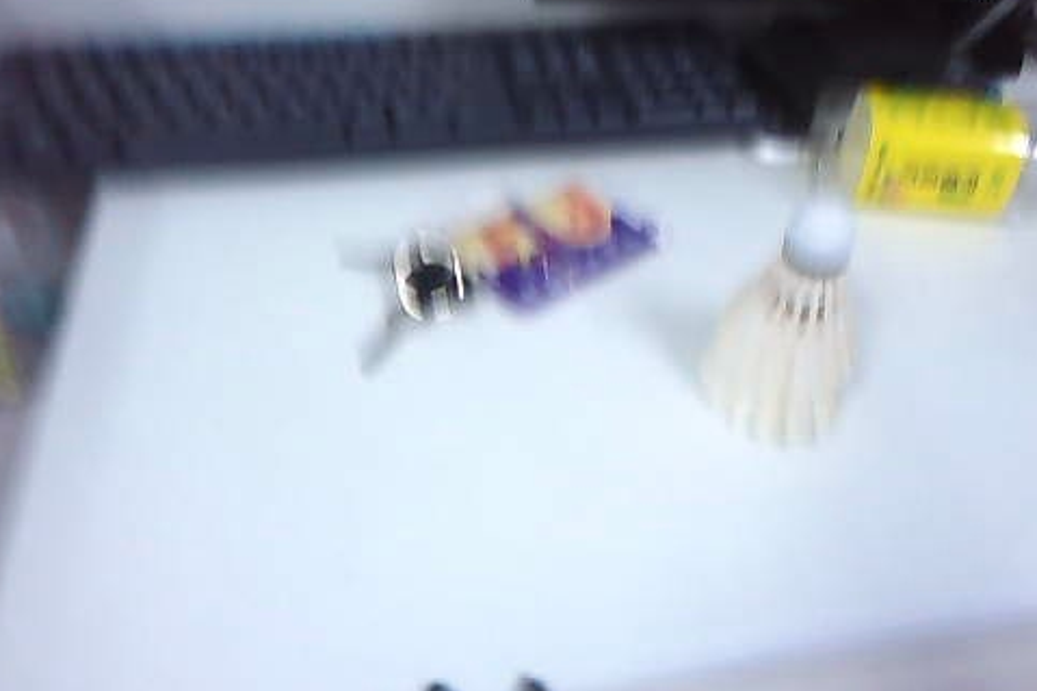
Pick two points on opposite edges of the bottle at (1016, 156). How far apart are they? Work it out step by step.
True size ≈ 5.6 cm
Opposite edges: (1012, 210), (1020, 107)
Apparent size = √((1020 - 1012)² + (210 - 107)²) = 103 px
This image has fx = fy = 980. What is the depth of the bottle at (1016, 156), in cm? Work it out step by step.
Distance = focal length × true size / apparent size = 980 × 5.6 / 103 = 53.3 cm
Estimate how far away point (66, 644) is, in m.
0.333
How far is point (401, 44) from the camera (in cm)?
61.2
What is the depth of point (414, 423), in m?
0.419
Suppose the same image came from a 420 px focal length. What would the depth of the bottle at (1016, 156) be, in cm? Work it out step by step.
Distance = focal length × true size / apparent size = 420 × 5.6 / 103 = 22.8 cm
